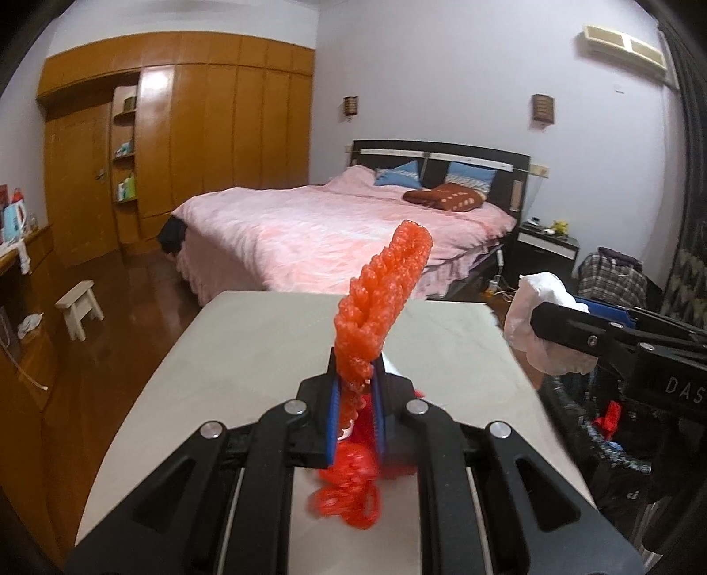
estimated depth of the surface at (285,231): 79 cm
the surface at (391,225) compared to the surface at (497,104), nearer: The surface at (391,225)
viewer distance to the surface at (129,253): 222 cm
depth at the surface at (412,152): 240 cm
